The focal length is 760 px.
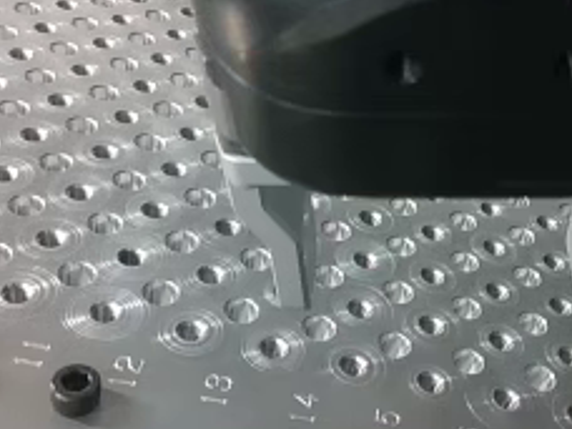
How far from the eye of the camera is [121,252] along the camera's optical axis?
20.3cm

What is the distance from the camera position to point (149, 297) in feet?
0.63

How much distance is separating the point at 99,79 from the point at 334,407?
5.69 inches

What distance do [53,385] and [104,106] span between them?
0.371ft

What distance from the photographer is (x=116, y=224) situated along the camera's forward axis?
0.692ft

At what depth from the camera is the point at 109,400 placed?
0.551ft

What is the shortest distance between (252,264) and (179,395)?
0.154ft

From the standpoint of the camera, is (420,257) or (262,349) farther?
(420,257)

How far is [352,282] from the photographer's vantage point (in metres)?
0.21

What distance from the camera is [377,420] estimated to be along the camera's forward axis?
0.571ft

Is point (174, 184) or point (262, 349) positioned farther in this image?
point (174, 184)

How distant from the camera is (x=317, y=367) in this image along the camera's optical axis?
0.18 metres

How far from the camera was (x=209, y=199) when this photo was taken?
0.23 meters

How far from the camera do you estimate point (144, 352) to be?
17.9cm

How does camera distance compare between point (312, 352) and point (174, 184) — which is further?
point (174, 184)

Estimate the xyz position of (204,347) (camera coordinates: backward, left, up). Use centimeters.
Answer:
(-18.3, 1.9, -3.1)

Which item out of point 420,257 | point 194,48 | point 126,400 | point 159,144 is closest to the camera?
point 126,400

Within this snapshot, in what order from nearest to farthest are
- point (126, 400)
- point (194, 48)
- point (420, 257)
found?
point (126, 400) → point (420, 257) → point (194, 48)

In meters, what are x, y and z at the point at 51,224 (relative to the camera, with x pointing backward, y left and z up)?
(-0.207, 0.060, -0.003)

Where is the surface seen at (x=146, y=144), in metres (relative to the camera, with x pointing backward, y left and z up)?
(-0.241, 0.042, 0.021)

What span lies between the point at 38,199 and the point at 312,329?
8.1 centimetres

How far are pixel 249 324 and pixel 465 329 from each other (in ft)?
0.19

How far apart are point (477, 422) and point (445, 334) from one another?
2.8 cm
